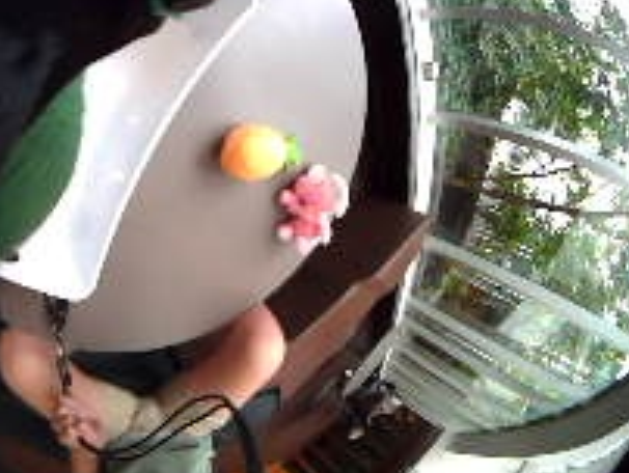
* **the point at column 381, row 206 camera distance:** 1.5 m
* **range to the point at column 163, row 253:** 0.3 m
* **depth order the point at column 390, row 185 vs the point at column 297, row 110 - farther:** the point at column 390, row 185
